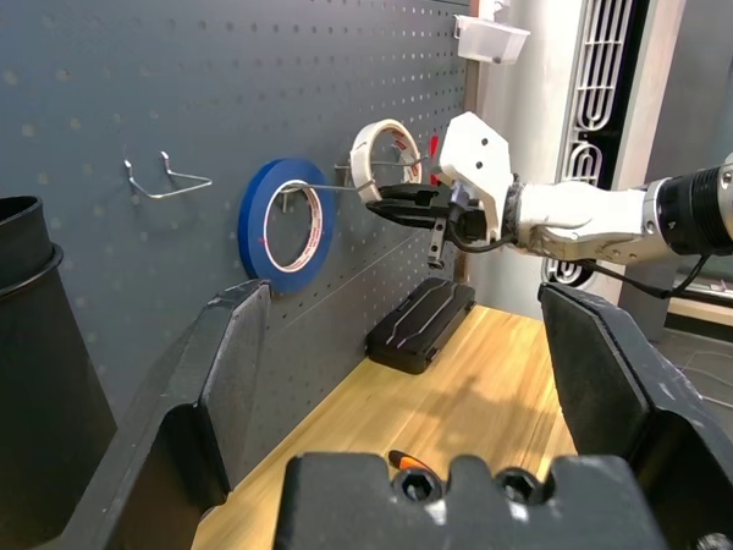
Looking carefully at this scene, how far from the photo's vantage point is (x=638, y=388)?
0.082m

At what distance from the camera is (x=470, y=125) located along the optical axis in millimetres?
342

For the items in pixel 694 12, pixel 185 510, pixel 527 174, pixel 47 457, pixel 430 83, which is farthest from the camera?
pixel 694 12

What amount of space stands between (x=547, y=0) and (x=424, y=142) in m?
0.392

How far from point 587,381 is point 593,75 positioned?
908mm

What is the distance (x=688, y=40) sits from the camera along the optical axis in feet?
4.026

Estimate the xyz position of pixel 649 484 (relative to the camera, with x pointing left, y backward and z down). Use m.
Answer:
(-0.048, -0.081, 0.036)

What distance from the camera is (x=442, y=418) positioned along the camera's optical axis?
0.516 metres

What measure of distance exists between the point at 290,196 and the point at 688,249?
31.3 cm

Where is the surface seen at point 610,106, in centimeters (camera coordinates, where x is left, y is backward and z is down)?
(-44.3, -86.2, -30.6)

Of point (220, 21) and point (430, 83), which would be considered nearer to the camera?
point (220, 21)

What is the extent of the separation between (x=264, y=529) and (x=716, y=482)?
0.406 meters

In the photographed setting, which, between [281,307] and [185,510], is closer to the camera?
[185,510]

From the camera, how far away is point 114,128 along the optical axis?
278 millimetres

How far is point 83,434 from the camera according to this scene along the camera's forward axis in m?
0.185

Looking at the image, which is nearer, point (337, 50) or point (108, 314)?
point (108, 314)

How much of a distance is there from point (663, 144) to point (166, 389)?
61.84 inches

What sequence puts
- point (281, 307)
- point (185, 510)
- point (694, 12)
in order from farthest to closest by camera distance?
point (694, 12) > point (281, 307) > point (185, 510)

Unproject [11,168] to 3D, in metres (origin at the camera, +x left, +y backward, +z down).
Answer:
(0.176, -0.238, -0.053)

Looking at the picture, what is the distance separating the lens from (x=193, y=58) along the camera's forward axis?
1.029 ft

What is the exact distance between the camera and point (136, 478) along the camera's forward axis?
6.6 cm

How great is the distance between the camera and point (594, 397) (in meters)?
0.095

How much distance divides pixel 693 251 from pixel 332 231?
29.8 centimetres
